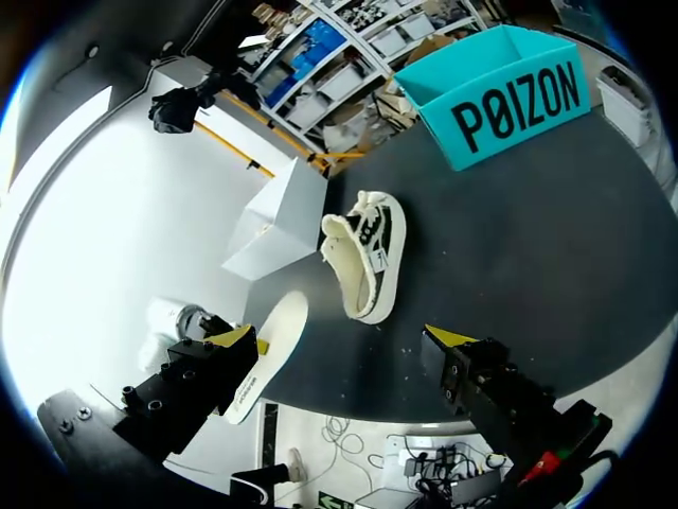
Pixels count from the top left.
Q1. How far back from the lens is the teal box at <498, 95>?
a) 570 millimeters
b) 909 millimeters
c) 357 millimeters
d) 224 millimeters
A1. d)

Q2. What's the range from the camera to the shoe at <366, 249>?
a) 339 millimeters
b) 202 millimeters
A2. a)

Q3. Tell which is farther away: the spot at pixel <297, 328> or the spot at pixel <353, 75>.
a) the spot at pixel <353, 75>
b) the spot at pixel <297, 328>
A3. a)

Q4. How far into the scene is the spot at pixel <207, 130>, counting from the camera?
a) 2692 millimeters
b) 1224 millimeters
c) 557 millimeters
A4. b)

